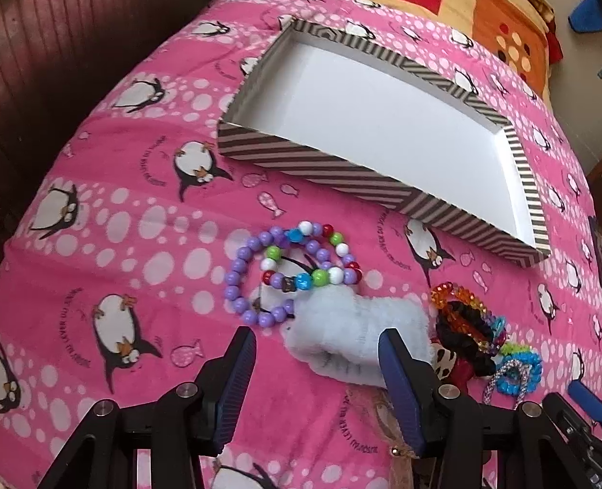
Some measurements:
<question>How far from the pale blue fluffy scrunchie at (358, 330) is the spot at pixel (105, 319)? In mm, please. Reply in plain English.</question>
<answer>distance from the spot at pixel (105, 319) to the pale blue fluffy scrunchie at (358, 330) is roughly 151mm</answer>
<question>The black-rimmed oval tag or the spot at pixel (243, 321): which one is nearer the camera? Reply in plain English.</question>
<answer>I'd need a view that shows the black-rimmed oval tag, and this one doesn't.</answer>
